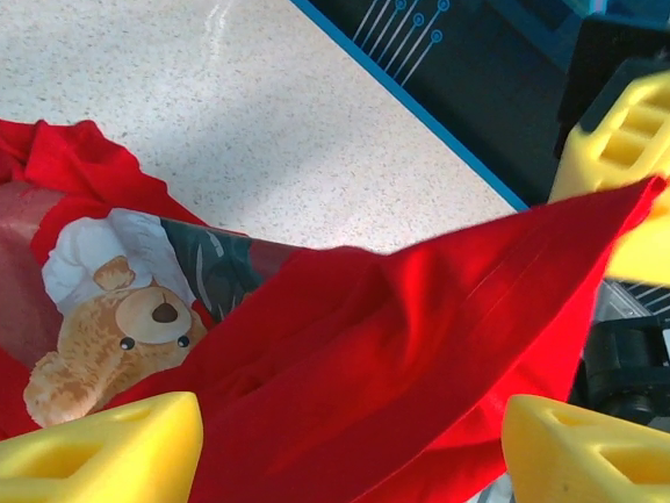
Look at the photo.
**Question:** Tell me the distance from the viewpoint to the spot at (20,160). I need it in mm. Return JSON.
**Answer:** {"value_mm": 353}

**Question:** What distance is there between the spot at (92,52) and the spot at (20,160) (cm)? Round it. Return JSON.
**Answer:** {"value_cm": 18}

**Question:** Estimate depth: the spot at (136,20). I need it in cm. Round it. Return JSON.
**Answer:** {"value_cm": 53}

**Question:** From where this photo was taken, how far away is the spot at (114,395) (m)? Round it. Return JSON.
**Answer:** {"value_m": 0.30}

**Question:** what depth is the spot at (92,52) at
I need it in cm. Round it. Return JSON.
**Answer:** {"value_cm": 47}

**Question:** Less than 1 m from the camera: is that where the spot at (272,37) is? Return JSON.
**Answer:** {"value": true}

